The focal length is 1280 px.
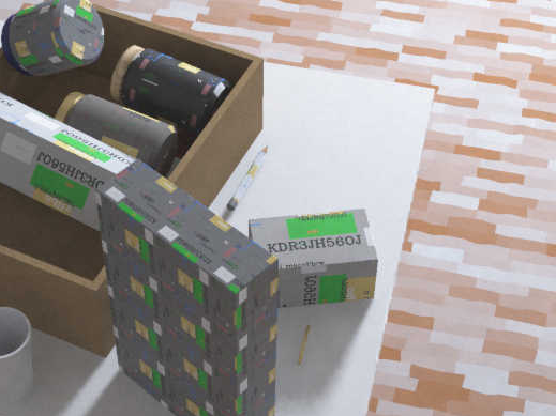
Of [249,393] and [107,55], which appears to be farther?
[107,55]

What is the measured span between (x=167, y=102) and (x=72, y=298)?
0.295m

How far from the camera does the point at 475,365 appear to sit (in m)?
2.412

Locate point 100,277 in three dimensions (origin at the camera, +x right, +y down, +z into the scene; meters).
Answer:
(-0.185, 0.072, 1.326)

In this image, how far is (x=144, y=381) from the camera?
1.362 m

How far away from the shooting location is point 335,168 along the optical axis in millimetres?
1602

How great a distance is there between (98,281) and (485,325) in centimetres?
129.9

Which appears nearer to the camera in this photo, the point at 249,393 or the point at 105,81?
the point at 249,393

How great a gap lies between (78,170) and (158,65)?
0.201m

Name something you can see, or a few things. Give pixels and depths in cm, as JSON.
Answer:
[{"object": "jar", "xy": [167, 89], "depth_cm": 151.8}, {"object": "cup", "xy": [1, 340], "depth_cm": 136.0}, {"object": "box", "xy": [33, 153], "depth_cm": 140.0}]

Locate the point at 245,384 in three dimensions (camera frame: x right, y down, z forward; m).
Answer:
(-0.031, 0.168, 1.217)

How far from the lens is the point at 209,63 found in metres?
1.593

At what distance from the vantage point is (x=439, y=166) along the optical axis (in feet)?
9.038

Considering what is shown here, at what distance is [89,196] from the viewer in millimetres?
1399

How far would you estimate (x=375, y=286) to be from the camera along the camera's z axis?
1.478m

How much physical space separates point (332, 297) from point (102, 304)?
27.0cm

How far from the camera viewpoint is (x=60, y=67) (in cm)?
153.5
